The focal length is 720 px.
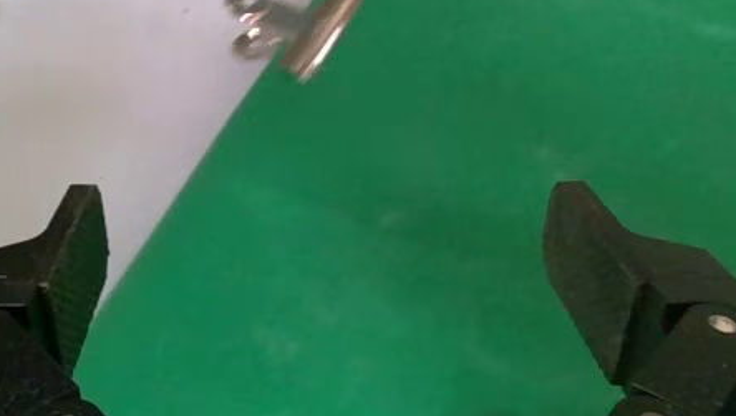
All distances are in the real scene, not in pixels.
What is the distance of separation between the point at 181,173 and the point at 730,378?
39.7cm

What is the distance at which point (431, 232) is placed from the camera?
1.029 feet

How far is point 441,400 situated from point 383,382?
0.071ft

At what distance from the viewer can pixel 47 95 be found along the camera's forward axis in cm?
48.8

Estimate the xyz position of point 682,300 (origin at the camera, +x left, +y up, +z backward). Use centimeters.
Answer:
(-4.9, -1.5, -12.3)

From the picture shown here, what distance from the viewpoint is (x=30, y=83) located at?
492 millimetres

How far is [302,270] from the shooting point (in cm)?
30.0

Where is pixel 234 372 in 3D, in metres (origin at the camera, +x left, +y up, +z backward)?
(0.051, -0.062, -0.275)

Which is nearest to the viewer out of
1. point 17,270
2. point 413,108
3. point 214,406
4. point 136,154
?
point 17,270

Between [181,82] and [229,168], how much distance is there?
0.659 ft

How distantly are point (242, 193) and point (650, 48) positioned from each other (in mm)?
220

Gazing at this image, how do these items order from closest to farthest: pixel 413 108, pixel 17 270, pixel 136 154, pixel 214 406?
pixel 17 270
pixel 214 406
pixel 413 108
pixel 136 154

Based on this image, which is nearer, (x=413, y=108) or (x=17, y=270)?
(x=17, y=270)

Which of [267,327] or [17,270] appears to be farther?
[267,327]

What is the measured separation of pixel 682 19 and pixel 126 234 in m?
0.336

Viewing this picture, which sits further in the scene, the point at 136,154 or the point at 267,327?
the point at 136,154

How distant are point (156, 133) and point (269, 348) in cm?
24.5

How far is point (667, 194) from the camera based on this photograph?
0.330 m

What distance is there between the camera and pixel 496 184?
0.329m

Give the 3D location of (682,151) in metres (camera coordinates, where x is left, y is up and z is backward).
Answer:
(-0.140, 0.026, -0.344)

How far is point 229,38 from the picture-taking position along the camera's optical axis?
0.528 metres

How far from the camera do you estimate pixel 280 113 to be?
1.136ft

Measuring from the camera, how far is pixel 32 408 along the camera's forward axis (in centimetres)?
8.9
